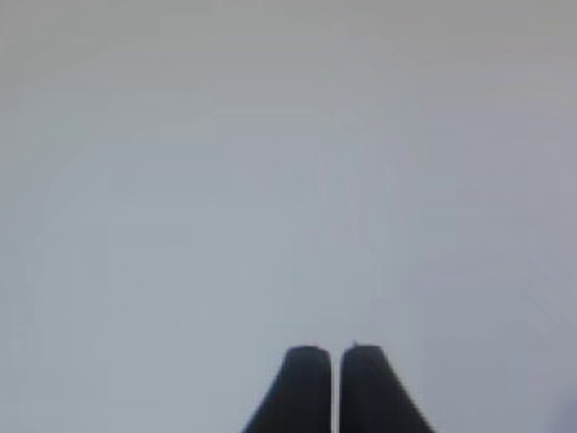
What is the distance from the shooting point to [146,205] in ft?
1.358

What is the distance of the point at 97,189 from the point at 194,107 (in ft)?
0.233

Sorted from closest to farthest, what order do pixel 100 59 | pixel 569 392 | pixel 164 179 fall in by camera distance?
pixel 569 392 < pixel 164 179 < pixel 100 59

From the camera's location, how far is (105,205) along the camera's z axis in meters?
0.417

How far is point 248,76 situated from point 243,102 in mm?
20

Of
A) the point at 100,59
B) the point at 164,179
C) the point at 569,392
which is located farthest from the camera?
the point at 100,59

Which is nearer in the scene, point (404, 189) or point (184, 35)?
point (404, 189)

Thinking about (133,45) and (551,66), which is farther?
(133,45)

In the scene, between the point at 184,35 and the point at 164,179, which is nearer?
the point at 164,179

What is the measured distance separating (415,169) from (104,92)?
0.604 ft

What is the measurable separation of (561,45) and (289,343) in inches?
9.24

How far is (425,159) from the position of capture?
0.413 meters

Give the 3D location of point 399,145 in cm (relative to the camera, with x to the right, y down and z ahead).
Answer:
(5.8, -3.7, 42.0)

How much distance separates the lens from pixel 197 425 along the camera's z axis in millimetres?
345

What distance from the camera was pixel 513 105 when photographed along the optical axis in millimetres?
427

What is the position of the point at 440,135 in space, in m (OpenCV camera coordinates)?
(0.080, -0.043, 0.421)

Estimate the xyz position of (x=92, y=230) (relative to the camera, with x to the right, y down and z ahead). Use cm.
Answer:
(-9.8, 0.7, 40.9)

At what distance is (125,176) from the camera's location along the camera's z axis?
1.399 feet

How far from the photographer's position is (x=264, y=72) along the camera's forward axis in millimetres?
460

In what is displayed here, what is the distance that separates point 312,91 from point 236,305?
0.453ft

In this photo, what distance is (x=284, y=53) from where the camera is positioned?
46.8 cm

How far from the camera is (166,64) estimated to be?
1.546ft

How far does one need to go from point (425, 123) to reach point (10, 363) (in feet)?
0.772
